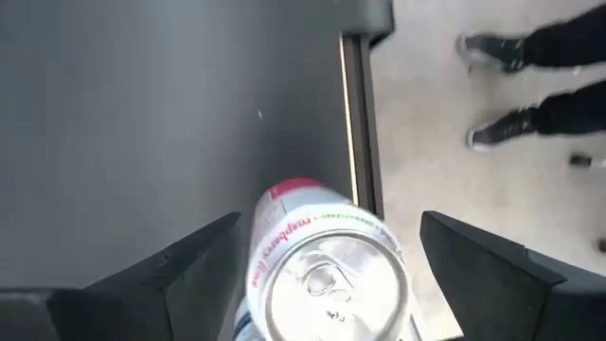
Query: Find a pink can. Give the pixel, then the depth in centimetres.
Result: (317,270), 11cm
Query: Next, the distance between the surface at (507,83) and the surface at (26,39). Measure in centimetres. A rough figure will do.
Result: About 139cm, straight-line.
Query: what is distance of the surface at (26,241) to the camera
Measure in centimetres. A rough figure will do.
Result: 21cm from the camera.
